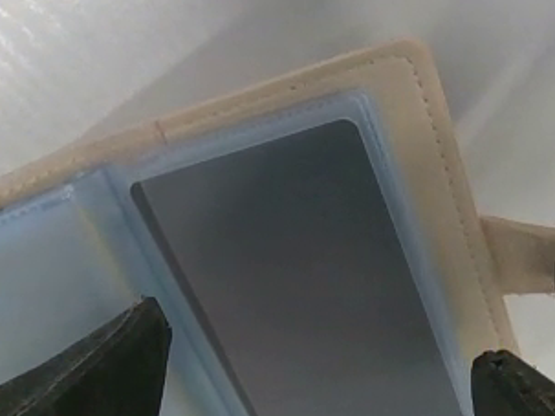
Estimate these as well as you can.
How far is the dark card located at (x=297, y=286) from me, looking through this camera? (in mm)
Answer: Approx. 159 mm
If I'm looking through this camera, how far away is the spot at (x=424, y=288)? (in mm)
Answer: Approx. 150 mm
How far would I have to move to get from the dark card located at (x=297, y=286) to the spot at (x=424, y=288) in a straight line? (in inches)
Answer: Approx. 1.1 in
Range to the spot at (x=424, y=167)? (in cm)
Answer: Approx. 14.4 cm
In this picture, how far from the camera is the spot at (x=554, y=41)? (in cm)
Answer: Approx. 20.1 cm
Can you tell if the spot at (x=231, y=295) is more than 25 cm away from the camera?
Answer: No
